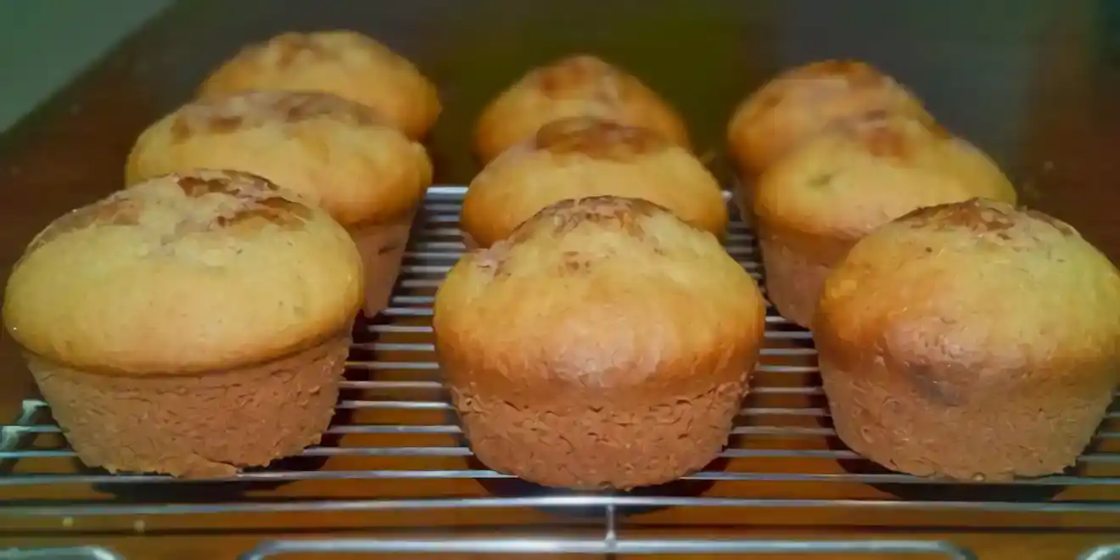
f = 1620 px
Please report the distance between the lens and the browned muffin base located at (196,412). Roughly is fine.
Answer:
Approximately 38 cm
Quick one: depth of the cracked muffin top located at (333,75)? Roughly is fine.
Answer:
Approximately 52 cm
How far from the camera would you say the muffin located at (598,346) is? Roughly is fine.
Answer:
Approximately 37 cm
